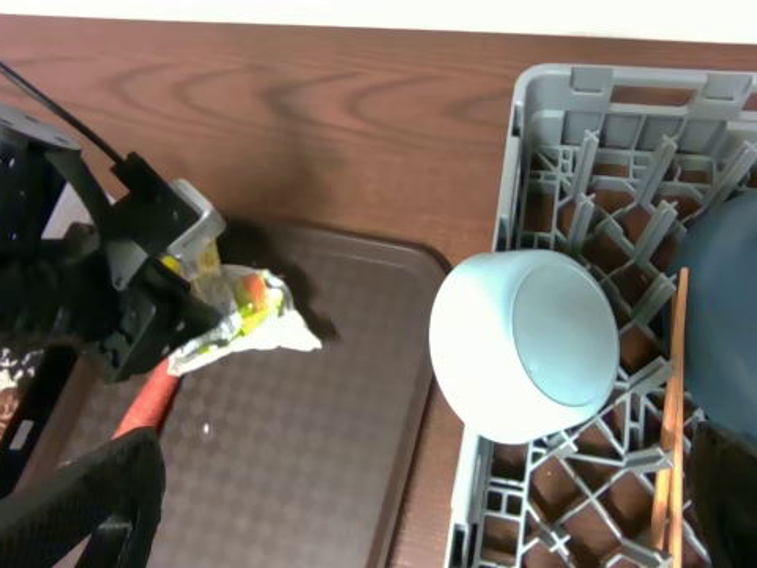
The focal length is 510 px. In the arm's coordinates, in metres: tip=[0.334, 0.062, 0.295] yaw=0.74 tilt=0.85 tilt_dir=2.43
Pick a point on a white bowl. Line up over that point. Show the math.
White bowl: at (521, 328)
Where the gripper would land: (481, 496)
Gap right in the image ≈ 0.027 m
Gap up in the image ≈ 0.080 m
Image right, in the arm's axes = (cos(yaw), sin(yaw)) = (cos(0.74), sin(0.74)) = (0.738, 0.674)
Image up, in the arm's axes = (-sin(yaw), cos(yaw)) = (-0.674, 0.738)
Move = gap right * image right + gap up * image up = 0.027 * (0.738, 0.674) + 0.080 * (-0.674, 0.738) = (-0.034, 0.077) m
Target = tip + move = (0.334, 0.062) + (-0.034, 0.077) = (0.300, 0.139) m
Length of the move = sqrt((-0.034)^2 + 0.077^2) = 0.084 m
Already lined up (within 0.02 m)? 0.084 >= 0.02, so no
